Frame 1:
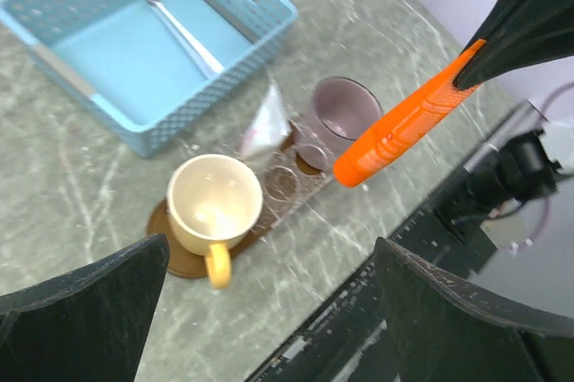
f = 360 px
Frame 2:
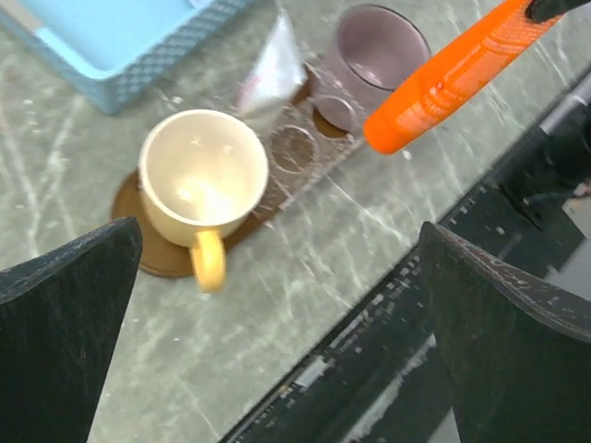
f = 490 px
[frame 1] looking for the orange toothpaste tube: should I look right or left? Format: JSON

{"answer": "right"}

